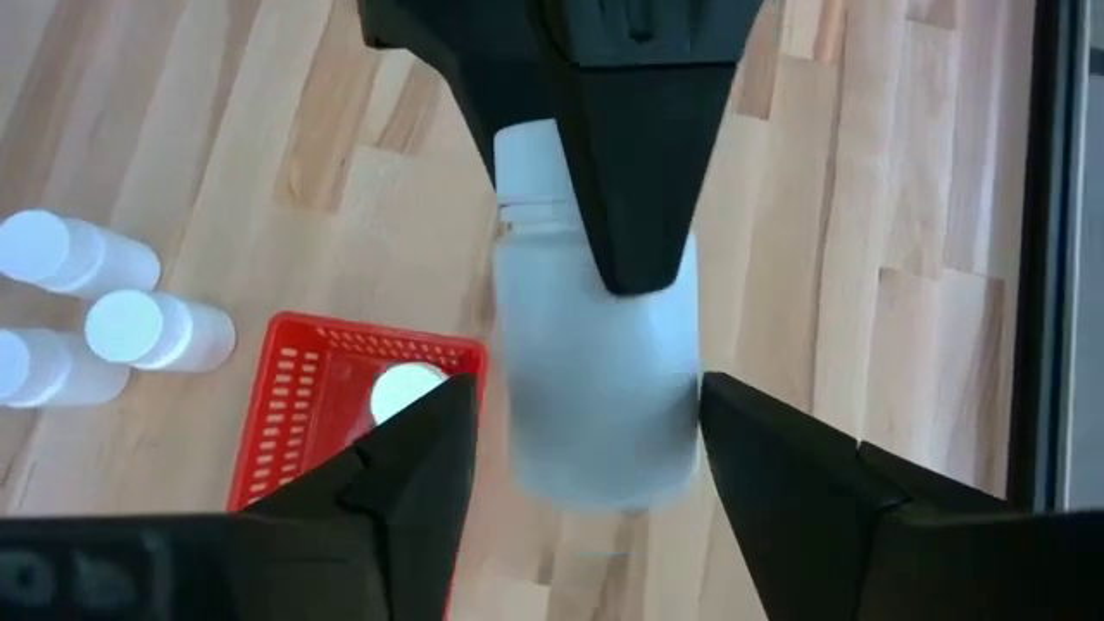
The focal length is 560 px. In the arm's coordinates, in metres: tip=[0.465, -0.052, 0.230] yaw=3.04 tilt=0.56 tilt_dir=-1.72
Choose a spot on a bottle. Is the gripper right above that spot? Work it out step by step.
Bottle: at (594, 373)
Where the gripper would land: (603, 400)
Gap right in the picture ≈ -0.002 m
Gap up in the picture ≈ 0.005 m
Picture right, in the arm's axes = (cos(yaw), sin(yaw)) = (cos(3.04), sin(3.04)) = (-0.995, 0.101)
Picture up, in the arm's axes = (-sin(yaw), cos(yaw)) = (-0.101, -0.995)
Move = gap right × picture right + gap up × picture up = -0.002 × (-0.995, 0.101) + 0.005 × (-0.101, -0.995) = (0.001, -0.005) m
Target = tip + move = (0.465, -0.052) + (0.001, -0.005) = (0.466, -0.057) m
Length of the move = √(0.001² + (-0.005)²) = 0.005 m
Lined up (within 0.02 m)? 0.005 < 0.02, so yes
